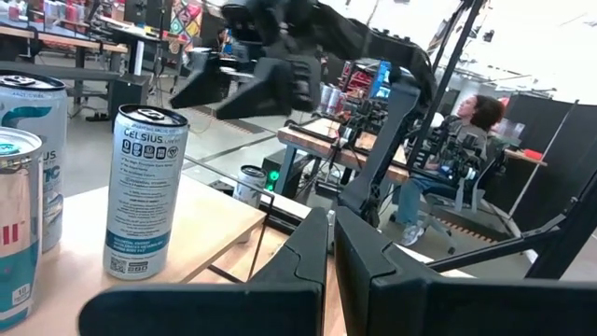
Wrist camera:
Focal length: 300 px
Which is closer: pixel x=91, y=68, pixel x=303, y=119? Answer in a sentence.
Out of pixel x=91, y=68 and pixel x=303, y=119, closest to the camera is pixel x=303, y=119.
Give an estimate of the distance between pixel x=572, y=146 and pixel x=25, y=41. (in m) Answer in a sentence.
The actual distance between pixel x=572, y=146 and pixel x=25, y=41 is close to 5.33 metres.
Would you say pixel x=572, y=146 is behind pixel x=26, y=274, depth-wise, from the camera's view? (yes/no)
Yes.
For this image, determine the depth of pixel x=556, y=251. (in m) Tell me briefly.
Pixel x=556, y=251 appears at a camera distance of 0.56 metres.
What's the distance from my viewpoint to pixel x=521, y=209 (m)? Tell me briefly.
The camera's distance to pixel x=521, y=209 comes out to 3.44 metres.
